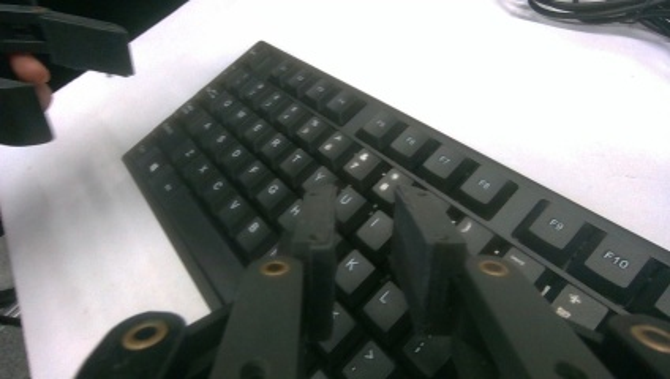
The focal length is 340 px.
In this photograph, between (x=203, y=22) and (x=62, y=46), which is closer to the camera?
(x=62, y=46)

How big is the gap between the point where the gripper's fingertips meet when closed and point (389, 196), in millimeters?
35

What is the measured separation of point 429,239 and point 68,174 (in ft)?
0.961

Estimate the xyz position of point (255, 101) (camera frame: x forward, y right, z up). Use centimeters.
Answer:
(20.8, -4.8, 5.3)

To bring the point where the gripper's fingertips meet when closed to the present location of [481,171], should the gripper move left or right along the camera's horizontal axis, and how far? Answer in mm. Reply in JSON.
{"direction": "right", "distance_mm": 50}

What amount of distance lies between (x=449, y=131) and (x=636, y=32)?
112 millimetres

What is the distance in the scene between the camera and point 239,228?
162 millimetres

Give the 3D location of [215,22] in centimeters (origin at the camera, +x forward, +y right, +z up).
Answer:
(32.8, -11.4, 16.0)

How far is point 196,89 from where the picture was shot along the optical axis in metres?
0.274

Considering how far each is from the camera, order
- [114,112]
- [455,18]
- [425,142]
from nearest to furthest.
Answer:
[425,142] → [455,18] → [114,112]

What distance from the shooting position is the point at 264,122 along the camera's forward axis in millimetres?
194

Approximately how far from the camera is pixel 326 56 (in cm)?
24.9

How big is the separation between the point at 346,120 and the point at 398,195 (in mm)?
93

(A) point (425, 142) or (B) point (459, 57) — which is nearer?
(A) point (425, 142)

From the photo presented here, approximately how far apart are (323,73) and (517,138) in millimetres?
113

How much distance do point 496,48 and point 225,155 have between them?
17.2 centimetres

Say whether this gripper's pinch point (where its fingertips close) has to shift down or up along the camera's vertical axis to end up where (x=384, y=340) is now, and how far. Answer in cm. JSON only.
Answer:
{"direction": "down", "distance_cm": 4.5}

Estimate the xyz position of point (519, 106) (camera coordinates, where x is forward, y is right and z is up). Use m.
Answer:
(0.177, 0.096, 0.043)

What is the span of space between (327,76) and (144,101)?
0.580ft

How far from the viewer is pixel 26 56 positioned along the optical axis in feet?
0.590

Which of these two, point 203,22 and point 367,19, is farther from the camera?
point 203,22

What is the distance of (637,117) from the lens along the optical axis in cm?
15.5

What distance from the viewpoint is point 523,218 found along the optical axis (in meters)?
0.126

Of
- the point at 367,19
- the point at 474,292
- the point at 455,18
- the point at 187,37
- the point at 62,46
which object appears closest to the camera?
the point at 474,292

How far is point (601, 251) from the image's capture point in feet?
0.360

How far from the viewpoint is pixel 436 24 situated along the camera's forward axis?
232 mm

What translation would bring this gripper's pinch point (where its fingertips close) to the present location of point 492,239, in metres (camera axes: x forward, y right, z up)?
(0.010, 0.047, -0.011)
